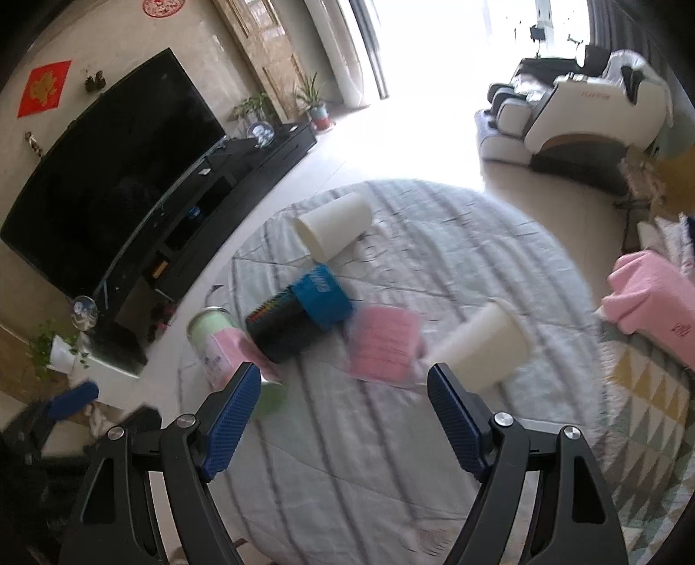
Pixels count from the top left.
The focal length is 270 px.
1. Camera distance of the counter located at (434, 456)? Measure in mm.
Roughly 208 mm.
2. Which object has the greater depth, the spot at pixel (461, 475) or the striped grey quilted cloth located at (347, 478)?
The striped grey quilted cloth located at (347, 478), by depth.
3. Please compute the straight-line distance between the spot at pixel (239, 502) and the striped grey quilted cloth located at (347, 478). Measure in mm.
The distance is about 138 mm.
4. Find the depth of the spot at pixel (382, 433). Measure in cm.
Roughly 23.4 cm from the viewpoint.
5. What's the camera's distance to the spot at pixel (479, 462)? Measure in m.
It's roughly 0.060 m from the lens.
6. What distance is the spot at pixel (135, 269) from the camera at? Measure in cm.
114.0 cm, roughly.
